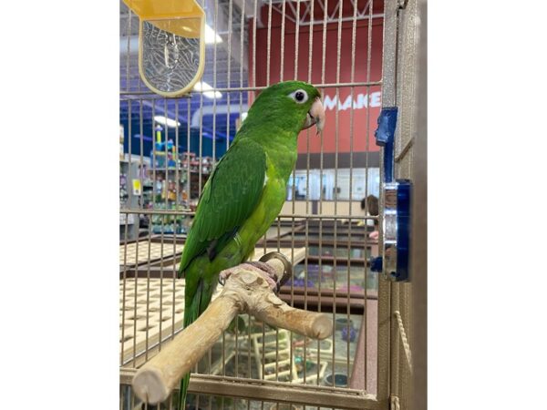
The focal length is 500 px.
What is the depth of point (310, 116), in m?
0.53
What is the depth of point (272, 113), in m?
0.52
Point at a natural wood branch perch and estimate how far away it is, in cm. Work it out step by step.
Position in the image: (218, 320)
Edge pixels: (132, 384), (278, 298)
Size in the image = √((278 − 132)² + (384 − 298)²) = 169 px
Real size ≈ 11.7 cm
Depth = focal length × real size / size in the image = 500 × 11.7 / 169 = 34.6 cm
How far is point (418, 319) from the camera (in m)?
0.25
